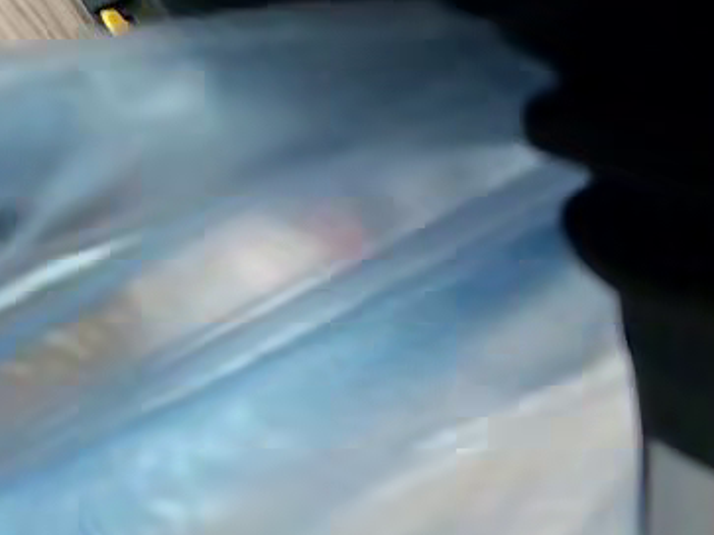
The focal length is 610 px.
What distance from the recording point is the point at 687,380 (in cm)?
10.7

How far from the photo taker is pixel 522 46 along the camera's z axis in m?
0.083

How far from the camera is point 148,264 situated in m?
0.166

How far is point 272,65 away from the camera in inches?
5.42

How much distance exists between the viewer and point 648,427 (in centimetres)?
12.3

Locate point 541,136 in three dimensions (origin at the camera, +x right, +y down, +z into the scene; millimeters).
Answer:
(26, -18, 85)

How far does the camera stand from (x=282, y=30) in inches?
5.22

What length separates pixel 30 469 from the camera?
179 millimetres

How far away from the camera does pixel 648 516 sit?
0.135 metres

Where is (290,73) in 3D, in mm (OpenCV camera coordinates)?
(-13, -40, 139)

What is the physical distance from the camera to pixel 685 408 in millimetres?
114

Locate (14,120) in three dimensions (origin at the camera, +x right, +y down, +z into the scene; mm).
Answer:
(-84, -36, 178)
